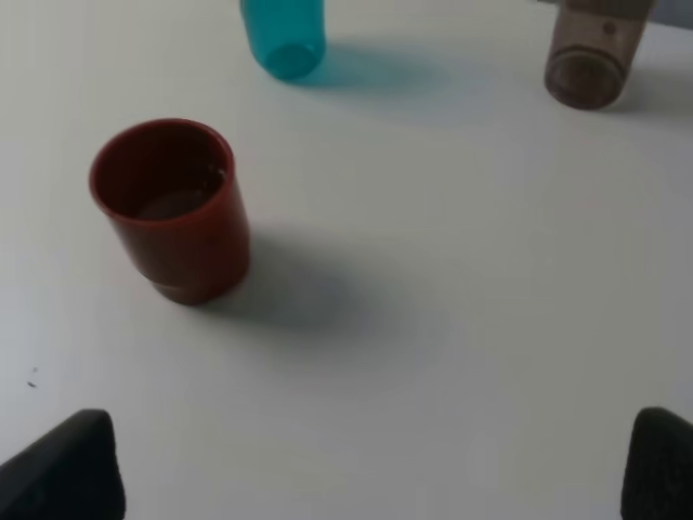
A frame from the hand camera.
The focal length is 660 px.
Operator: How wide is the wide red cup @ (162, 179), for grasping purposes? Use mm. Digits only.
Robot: 71
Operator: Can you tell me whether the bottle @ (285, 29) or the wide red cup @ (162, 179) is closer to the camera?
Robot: wide red cup
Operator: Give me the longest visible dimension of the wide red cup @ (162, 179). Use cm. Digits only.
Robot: 11.1
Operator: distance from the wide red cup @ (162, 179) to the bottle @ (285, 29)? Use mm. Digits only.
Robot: 172
